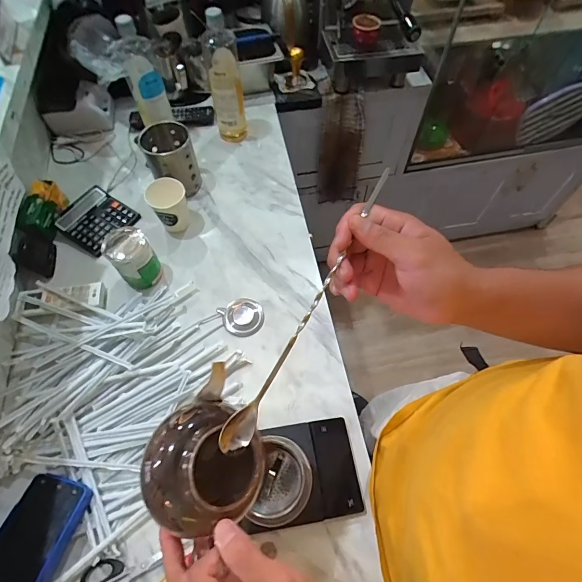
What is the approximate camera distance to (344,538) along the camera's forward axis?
50.7 centimetres

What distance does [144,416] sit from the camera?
575 millimetres

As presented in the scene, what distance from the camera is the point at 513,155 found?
1.336 metres

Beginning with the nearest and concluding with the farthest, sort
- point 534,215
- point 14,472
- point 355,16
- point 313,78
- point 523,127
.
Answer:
point 14,472, point 355,16, point 313,78, point 523,127, point 534,215

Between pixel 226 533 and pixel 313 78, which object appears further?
pixel 313 78

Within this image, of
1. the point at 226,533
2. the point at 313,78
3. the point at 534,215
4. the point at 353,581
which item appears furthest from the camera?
the point at 534,215

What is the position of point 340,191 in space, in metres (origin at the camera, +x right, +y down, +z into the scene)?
(0.180, -0.361, 1.327)

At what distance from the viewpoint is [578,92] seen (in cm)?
119.4

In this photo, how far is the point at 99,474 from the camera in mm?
543

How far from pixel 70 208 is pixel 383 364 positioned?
122.1cm

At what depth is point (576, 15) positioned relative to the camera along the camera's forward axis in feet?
3.958

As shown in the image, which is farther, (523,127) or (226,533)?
(523,127)

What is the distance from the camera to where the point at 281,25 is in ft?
3.313

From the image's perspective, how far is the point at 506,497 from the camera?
0.232 m

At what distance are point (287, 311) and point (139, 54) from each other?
59.8 cm

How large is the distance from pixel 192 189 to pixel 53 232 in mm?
299

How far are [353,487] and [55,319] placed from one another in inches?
23.33

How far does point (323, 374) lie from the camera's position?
62.2 centimetres

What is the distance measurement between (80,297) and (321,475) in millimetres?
529

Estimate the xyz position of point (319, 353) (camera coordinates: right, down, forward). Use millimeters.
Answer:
(50, 109, 635)

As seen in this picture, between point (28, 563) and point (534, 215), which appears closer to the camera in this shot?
point (28, 563)

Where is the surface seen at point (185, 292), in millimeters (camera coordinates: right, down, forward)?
(-203, 2, 697)

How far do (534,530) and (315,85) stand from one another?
1074mm
